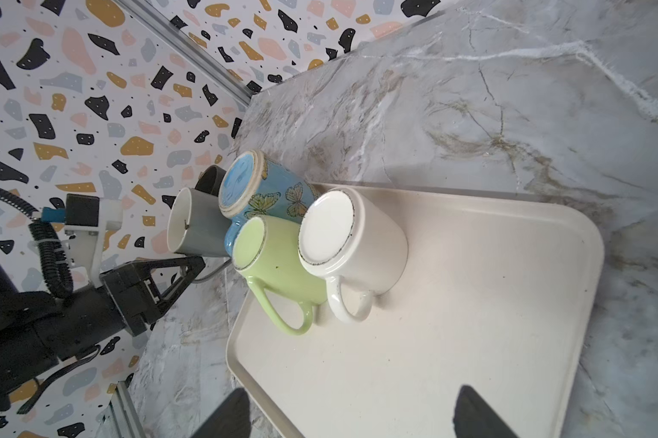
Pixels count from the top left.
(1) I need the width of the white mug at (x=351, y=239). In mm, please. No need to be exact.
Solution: About 106 millimetres across.
